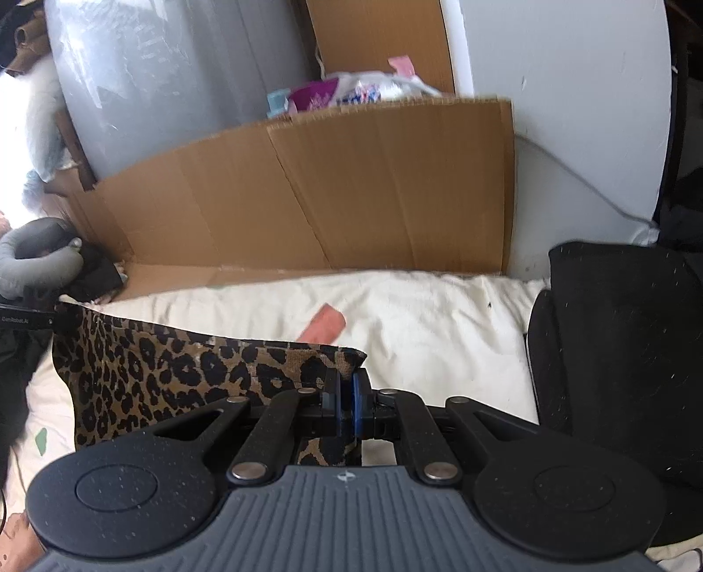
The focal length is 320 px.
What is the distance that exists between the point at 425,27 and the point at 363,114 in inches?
16.42

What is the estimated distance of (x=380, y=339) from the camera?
1.133 feet

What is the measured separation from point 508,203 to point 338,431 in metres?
0.33

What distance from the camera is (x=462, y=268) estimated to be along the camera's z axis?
40.4cm

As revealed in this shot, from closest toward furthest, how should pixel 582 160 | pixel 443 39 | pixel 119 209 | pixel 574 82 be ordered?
pixel 574 82 < pixel 582 160 < pixel 443 39 < pixel 119 209

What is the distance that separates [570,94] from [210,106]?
0.51 metres

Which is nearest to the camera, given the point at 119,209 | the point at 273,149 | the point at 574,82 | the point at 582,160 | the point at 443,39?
the point at 574,82

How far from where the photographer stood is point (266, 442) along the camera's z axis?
0.07 meters

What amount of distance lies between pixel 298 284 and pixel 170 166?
306 mm

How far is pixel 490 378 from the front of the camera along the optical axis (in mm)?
275

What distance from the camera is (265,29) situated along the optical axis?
42.1cm

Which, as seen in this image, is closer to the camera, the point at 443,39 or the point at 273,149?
the point at 273,149

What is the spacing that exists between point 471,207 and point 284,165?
0.22m

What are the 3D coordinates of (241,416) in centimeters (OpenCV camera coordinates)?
(-2.8, 3.1, 7.9)

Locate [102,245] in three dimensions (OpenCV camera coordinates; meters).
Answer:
(-0.668, -0.146, 0.695)

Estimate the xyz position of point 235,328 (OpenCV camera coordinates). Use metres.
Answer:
(-0.149, 0.040, 0.415)

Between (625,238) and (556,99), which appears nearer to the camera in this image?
(556,99)

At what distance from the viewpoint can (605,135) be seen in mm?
230

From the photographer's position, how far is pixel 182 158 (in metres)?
0.44

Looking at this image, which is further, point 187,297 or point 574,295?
point 187,297

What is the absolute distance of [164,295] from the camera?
51.9 centimetres

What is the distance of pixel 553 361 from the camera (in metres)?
0.25

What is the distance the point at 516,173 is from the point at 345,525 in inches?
13.97
